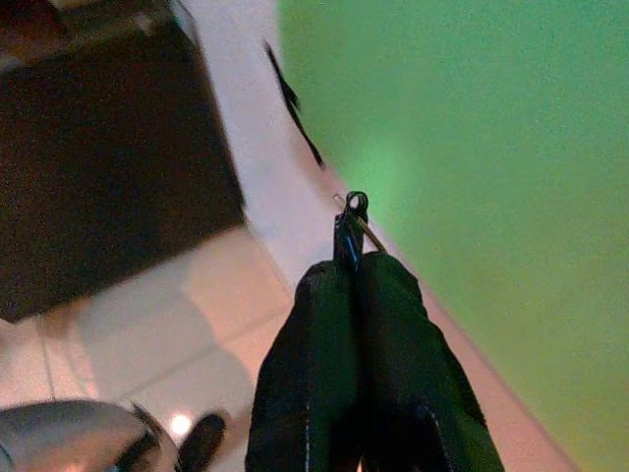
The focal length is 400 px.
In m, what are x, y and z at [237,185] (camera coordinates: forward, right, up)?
(0.868, -0.167, 0.108)

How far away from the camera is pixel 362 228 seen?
102mm

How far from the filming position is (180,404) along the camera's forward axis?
0.756 m

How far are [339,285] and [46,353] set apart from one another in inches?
38.55

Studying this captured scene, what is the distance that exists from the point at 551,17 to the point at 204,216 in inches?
32.80

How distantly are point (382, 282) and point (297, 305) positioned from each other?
0.018 meters

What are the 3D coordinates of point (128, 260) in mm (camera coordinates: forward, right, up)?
(880, -413, -57)

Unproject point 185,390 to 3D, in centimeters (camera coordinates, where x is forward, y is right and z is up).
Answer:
(76.8, -24.9, -30.4)

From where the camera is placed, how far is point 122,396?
2.530 ft

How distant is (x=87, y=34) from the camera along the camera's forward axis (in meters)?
0.537

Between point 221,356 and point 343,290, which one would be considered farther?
point 221,356

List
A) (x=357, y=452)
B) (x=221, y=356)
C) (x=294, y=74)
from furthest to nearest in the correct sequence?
(x=221, y=356) > (x=294, y=74) > (x=357, y=452)

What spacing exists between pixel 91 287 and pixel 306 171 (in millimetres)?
723

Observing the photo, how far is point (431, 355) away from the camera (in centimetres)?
6.3

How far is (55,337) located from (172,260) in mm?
292

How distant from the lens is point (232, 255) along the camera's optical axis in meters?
0.882

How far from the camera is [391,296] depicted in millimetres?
76

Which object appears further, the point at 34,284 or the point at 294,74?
the point at 34,284

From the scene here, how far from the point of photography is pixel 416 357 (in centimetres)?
6.3

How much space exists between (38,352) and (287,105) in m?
0.829

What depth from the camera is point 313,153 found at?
35.5cm

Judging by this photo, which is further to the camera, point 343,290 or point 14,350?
point 14,350

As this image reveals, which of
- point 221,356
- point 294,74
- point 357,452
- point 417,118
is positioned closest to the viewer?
point 357,452
